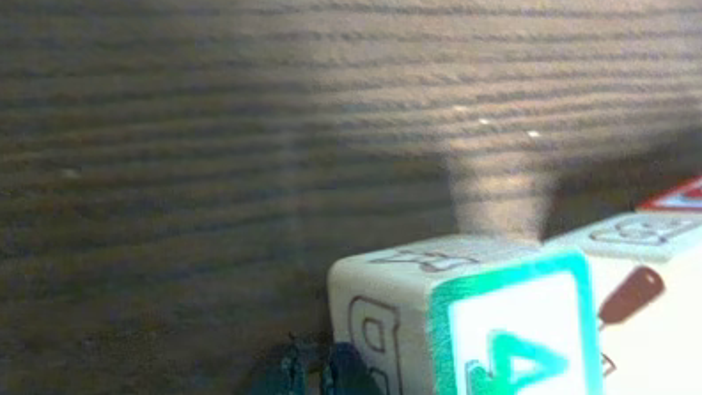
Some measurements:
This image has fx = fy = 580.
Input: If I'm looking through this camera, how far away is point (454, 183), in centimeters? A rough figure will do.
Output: 11 cm.
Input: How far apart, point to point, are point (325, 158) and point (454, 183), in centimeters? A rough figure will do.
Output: 3 cm.
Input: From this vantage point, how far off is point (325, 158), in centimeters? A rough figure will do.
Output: 10 cm.
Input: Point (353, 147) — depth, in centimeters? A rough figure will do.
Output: 10 cm.
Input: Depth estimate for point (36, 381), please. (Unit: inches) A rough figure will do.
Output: 3 in.
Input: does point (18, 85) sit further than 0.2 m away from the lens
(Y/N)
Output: N.
